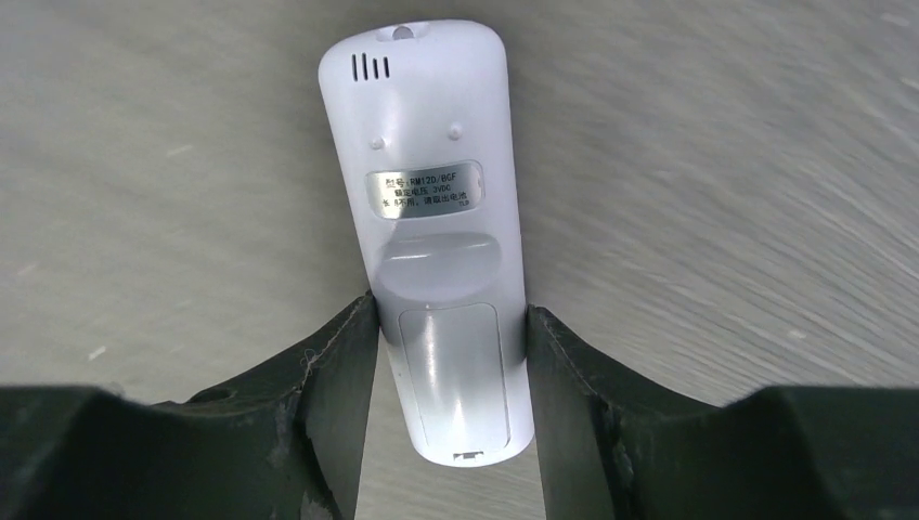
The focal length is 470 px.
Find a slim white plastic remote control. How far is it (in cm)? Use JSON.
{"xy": [413, 76], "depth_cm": 10.7}
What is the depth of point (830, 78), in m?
0.136
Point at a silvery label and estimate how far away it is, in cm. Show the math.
Pixel: (441, 190)
Endpoints: (369, 198), (482, 185)
Apparent size = √((482 − 369)² + (198 − 185)²) = 114 px
True size ≈ 2.9 cm
Distance from the camera = focal length × true size / apparent size = 470 × 2.9 / 114 = 12.0 cm
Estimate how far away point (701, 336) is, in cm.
17.5
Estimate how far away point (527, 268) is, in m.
0.154
